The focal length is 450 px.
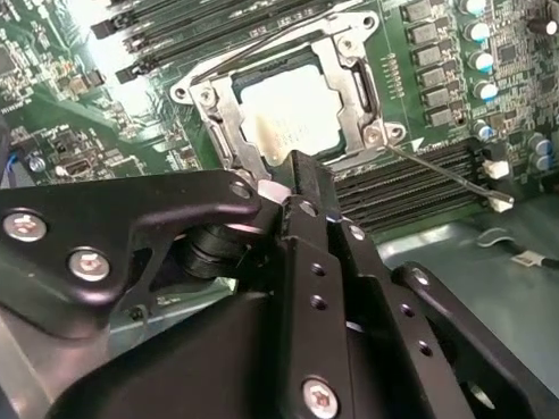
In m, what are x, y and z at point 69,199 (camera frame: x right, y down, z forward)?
(-0.037, -0.002, 0.079)

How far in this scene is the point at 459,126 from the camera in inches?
9.12

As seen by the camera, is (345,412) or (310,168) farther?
(310,168)

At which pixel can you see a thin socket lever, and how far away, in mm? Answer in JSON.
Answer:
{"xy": [444, 170], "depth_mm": 241}

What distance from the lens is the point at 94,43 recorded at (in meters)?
0.21

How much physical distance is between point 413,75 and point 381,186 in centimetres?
6.1

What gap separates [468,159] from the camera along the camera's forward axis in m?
0.24

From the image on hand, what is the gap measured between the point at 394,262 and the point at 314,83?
0.367ft

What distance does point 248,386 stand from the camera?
0.223 feet

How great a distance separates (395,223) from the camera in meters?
0.26

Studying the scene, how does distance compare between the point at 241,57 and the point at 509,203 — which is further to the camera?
the point at 509,203

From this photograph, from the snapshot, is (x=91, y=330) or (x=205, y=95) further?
(x=205, y=95)

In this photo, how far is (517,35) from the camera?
210 millimetres

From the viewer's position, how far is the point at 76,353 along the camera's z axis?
0.07 metres

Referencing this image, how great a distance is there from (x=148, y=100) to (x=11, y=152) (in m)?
0.07

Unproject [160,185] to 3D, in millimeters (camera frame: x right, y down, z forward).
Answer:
(-26, -5, 97)

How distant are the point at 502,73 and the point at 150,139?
179 millimetres

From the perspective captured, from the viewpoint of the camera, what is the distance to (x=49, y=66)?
0.21 metres
